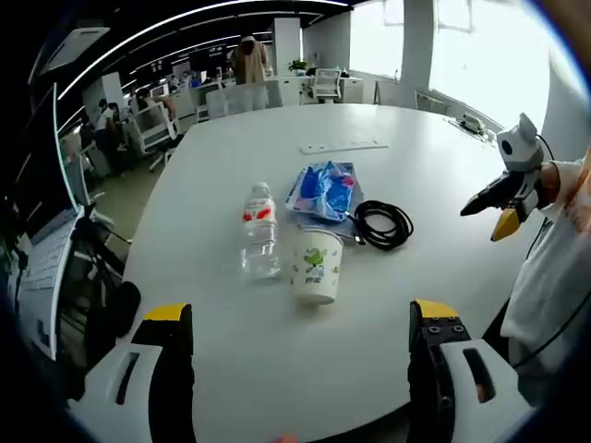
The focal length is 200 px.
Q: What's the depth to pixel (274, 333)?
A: About 21.0 cm.
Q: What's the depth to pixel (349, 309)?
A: About 23.0 cm.
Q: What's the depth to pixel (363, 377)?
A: About 16.5 cm.
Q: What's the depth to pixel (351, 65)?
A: About 320.7 cm.
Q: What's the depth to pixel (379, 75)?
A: About 263.3 cm.
